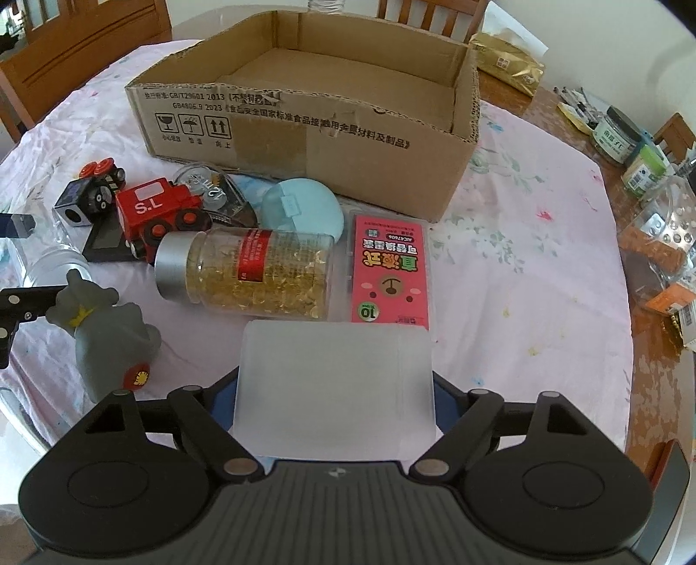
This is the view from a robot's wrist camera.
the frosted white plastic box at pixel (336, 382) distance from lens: 11.6 centimeters.
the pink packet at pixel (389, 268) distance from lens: 19.0 centimeters.
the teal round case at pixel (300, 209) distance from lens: 19.1 centimeters.
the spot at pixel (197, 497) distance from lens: 4.4 centimeters.
